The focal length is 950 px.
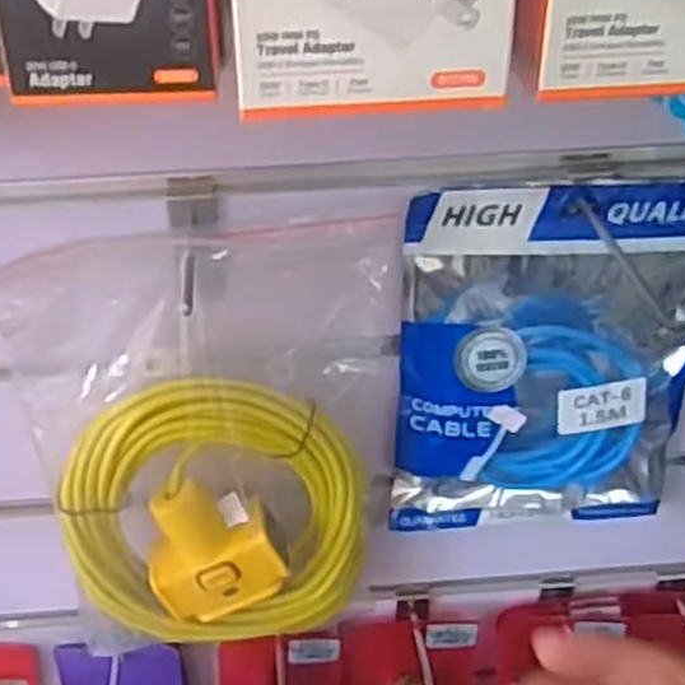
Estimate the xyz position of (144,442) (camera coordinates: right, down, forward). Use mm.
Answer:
(-105, 53, 497)

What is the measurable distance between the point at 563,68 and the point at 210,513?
12.73 inches

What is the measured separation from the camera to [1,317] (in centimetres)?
45.1

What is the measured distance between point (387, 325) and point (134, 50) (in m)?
0.225

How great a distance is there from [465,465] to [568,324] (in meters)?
0.103

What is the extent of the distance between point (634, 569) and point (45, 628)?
1.405 ft

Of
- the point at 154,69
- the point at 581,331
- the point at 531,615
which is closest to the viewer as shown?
the point at 154,69

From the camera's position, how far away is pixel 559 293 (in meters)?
0.534

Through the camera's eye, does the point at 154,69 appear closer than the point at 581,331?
Yes

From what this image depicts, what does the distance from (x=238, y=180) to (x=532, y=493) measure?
274 mm

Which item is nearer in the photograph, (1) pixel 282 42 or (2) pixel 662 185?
(1) pixel 282 42

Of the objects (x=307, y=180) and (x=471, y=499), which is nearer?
(x=307, y=180)

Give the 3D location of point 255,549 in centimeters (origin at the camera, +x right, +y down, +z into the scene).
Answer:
(-5.0, 12.0, 53.8)

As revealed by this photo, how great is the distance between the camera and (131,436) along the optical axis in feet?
1.615

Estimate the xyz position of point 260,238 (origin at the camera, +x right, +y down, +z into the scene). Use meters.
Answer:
(-0.039, -0.048, 0.456)

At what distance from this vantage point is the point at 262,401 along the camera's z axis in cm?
49.6

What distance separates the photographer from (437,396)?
545 millimetres

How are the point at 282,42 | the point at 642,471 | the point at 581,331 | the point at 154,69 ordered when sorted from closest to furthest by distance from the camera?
the point at 282,42 < the point at 154,69 < the point at 581,331 < the point at 642,471

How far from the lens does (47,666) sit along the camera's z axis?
653 millimetres

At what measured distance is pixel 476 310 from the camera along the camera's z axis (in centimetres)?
54.4

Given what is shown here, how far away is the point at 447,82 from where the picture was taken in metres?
0.294

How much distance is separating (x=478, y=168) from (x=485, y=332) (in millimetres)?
87

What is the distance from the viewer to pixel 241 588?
1.812 feet
